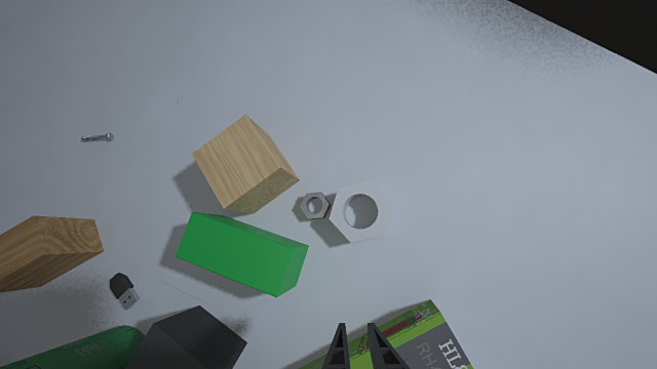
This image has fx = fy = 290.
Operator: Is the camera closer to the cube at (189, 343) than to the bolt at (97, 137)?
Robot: yes
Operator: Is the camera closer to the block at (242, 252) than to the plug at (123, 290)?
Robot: yes
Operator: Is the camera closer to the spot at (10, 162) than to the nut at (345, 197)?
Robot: no
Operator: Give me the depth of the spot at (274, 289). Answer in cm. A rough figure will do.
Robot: ~18 centimeters
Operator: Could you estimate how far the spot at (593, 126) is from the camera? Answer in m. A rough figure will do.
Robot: ~0.20 meters
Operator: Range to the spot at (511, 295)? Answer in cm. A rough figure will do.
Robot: ~19 centimeters
